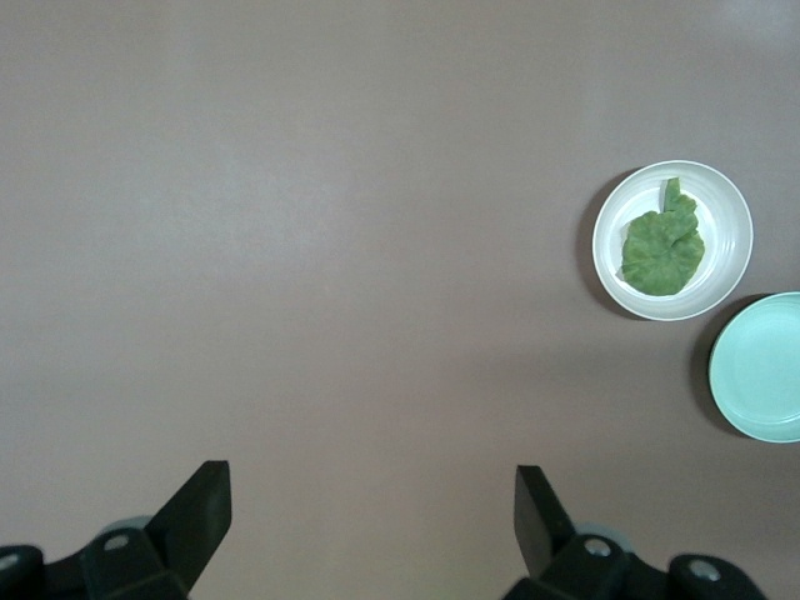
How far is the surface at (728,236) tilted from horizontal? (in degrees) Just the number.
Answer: 20
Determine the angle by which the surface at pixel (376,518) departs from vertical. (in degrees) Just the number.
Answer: 90
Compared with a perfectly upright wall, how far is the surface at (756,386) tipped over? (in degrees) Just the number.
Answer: 89
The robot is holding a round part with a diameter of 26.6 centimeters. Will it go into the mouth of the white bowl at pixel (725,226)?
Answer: no
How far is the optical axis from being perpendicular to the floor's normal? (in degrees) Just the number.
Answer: 84
